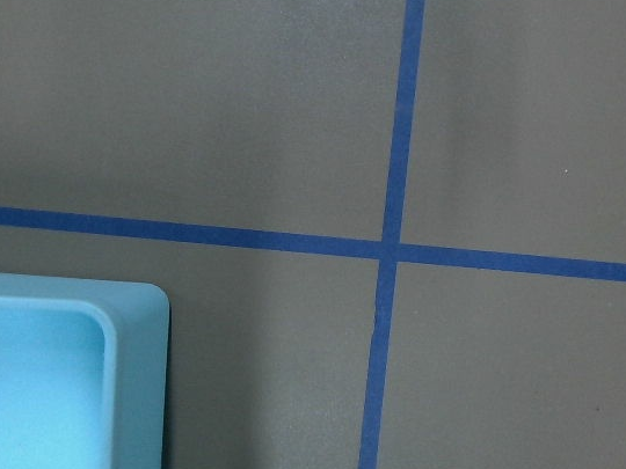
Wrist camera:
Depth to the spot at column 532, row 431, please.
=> about 30.3 centimetres
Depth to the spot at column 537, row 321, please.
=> about 29.9 centimetres
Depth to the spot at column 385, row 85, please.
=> about 29.4 centimetres
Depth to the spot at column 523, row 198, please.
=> about 29.6 centimetres
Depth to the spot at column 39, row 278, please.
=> about 28.3 centimetres
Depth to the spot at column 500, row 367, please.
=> about 30.1 centimetres
